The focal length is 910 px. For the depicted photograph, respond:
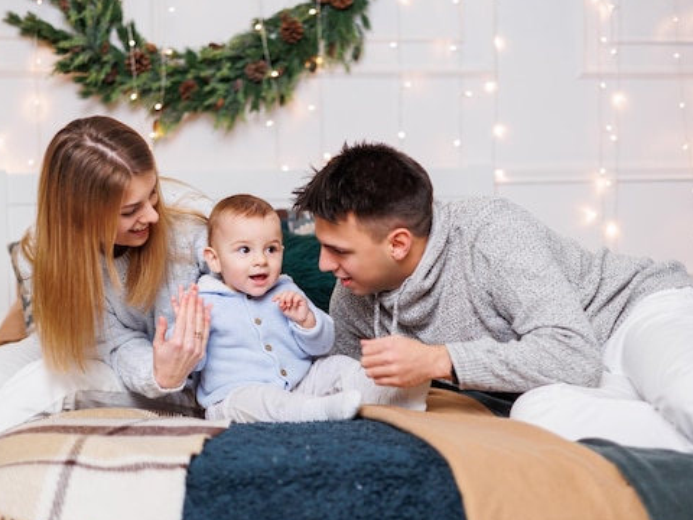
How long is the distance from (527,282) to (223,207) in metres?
0.66

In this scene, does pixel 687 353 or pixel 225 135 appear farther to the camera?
pixel 225 135

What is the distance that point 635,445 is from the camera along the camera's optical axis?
5.03ft

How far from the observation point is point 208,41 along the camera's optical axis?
3.02 m

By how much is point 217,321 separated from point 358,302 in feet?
1.09

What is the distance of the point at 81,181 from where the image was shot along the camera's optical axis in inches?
72.2

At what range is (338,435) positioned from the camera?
1.43m

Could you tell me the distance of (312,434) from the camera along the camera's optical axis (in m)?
1.45

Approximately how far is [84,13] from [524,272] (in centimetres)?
181

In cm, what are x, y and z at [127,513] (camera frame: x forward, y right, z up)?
(128, -31, -36)

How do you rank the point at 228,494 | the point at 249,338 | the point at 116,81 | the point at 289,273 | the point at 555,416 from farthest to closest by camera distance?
the point at 116,81
the point at 289,273
the point at 249,338
the point at 555,416
the point at 228,494

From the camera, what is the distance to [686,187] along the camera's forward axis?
3.39 m

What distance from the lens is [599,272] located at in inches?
77.6

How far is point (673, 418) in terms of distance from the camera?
5.17 ft

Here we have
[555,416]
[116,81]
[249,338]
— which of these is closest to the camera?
[555,416]

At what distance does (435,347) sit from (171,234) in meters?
0.70

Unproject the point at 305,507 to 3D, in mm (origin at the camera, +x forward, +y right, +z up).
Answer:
(1275, -58, -345)

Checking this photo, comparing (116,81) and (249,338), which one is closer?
(249,338)

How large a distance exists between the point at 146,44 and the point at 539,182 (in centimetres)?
143

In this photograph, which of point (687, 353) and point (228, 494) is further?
point (687, 353)

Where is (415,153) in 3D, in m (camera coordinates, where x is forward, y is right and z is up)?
(3.17, 0.24, 0.37)

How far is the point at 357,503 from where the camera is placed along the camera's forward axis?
1284 mm

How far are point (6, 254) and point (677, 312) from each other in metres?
2.02
